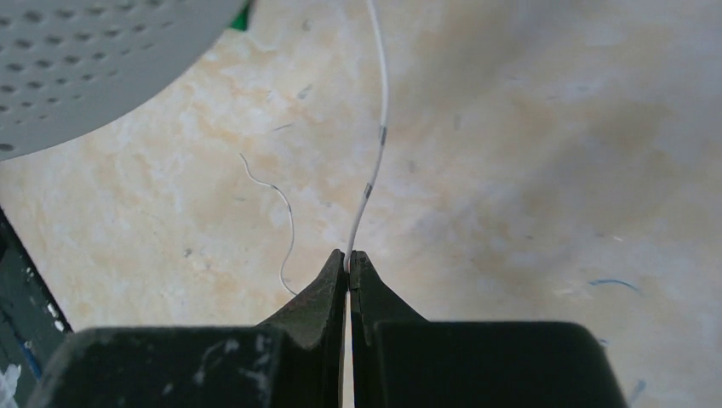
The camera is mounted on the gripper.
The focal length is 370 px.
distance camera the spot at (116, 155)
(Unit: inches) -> Roughly 11.3 inches.
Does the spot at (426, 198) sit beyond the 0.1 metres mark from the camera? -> yes
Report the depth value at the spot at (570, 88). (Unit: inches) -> Estimated at 6.5 inches.
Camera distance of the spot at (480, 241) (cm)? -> It's 18.6 centimetres away.
